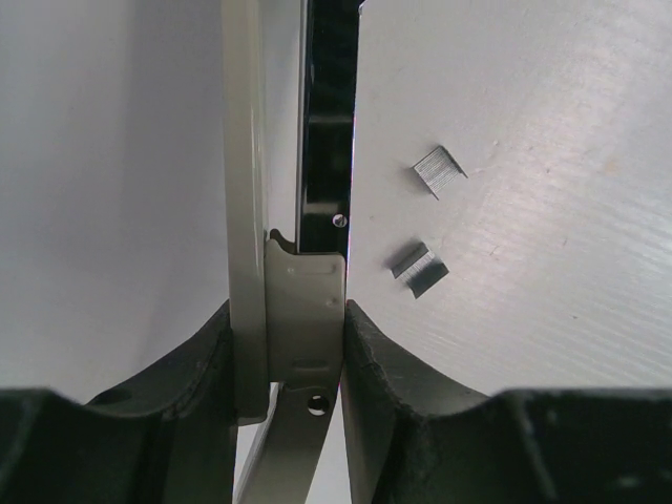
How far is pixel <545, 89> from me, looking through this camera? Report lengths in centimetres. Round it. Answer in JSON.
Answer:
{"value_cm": 16}
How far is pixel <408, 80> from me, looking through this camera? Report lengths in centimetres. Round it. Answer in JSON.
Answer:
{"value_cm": 15}
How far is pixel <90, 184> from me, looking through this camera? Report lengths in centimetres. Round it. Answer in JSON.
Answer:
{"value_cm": 16}
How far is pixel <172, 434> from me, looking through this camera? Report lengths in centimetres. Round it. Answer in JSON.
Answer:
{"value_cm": 6}
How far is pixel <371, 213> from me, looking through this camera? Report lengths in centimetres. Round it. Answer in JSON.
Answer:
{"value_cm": 17}
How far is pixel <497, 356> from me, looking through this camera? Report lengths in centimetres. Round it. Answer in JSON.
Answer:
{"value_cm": 20}
